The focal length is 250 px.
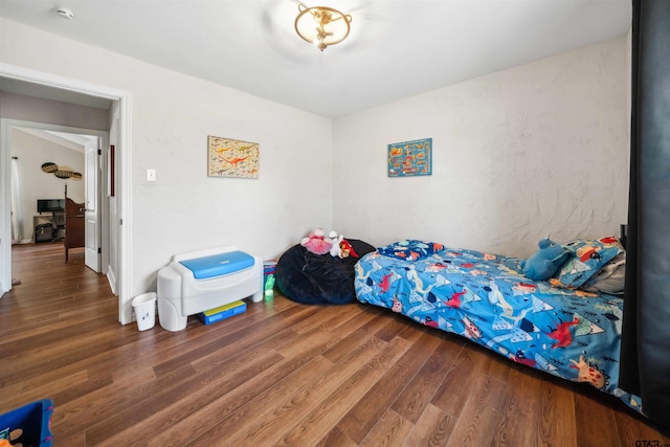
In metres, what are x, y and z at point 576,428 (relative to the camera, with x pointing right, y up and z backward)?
(1.15, -0.98, -1.20)

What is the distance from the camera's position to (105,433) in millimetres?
1168

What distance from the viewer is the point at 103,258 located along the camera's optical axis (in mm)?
3584

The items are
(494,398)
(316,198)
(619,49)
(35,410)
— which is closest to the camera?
(35,410)

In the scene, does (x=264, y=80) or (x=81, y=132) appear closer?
(x=264, y=80)

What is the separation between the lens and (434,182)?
2.86m

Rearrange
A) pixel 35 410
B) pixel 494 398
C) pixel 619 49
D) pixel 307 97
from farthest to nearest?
pixel 307 97 → pixel 619 49 → pixel 494 398 → pixel 35 410

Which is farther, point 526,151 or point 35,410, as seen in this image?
point 526,151

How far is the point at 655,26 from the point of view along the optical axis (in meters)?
0.89

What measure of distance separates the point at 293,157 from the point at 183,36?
66.9 inches

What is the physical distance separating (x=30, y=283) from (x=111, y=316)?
1833 mm

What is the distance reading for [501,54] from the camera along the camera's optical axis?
212cm

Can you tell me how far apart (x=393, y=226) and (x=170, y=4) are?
2.83 metres

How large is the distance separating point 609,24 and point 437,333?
100 inches

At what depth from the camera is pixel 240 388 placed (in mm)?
1460

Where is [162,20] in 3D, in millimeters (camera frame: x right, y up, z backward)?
(-1165, 1374, -1706)

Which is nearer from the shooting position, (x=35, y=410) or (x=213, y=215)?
(x=35, y=410)

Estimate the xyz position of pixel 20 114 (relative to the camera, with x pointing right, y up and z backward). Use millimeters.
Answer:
(-3542, 1226, -2840)

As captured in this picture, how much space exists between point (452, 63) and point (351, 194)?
1.94 meters

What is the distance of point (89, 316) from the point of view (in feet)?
7.55

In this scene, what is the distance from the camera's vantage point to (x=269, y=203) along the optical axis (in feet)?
10.4

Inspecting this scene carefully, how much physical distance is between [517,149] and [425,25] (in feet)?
4.58

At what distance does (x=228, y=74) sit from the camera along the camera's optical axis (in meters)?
2.44
